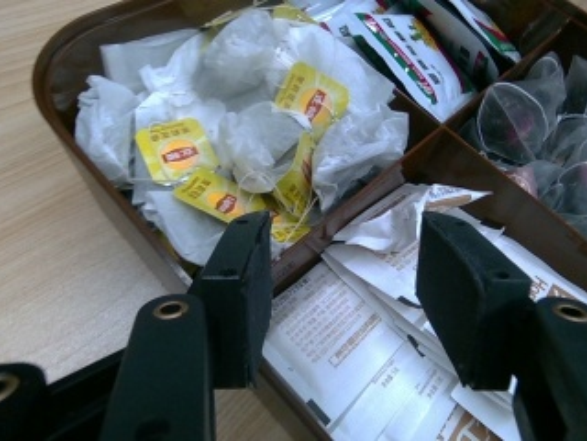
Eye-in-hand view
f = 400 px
> What distance is point [538, 278] from the camera at?
6.4 inches.
> At which pixel can you see any flat paper sachets, and how far away, in inches?
[349, 359], 6.0 inches
> Does this frame include the tagged tea bags? (Y/N)
Y.
